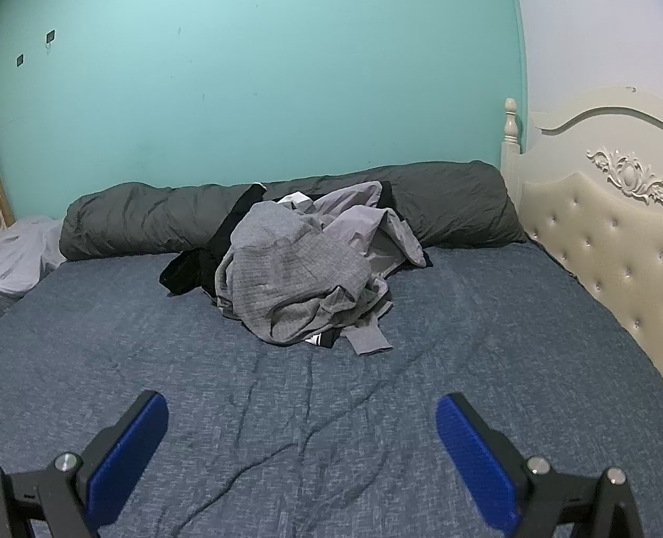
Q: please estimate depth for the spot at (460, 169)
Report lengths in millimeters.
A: 1038
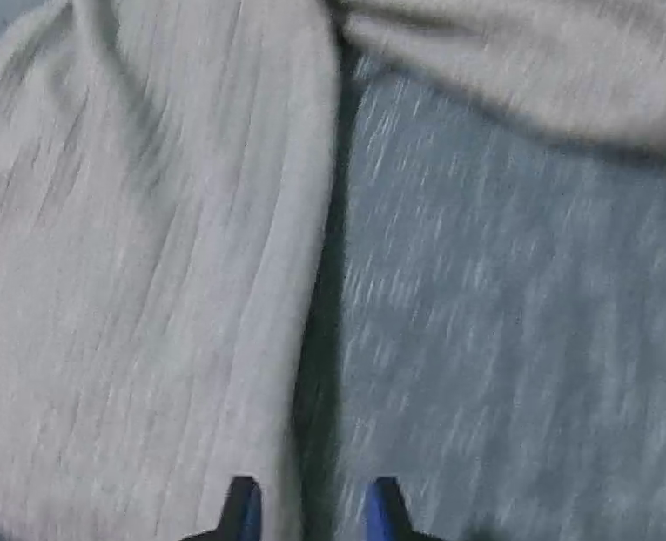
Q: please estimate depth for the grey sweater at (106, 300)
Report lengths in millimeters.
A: 272
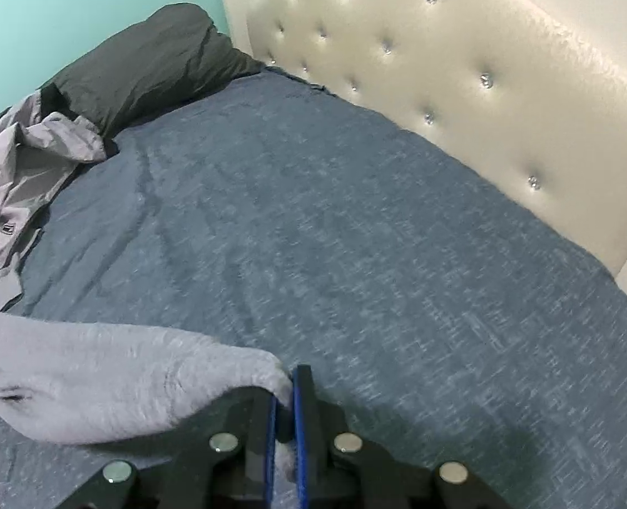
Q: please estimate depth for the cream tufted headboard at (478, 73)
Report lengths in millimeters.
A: 329
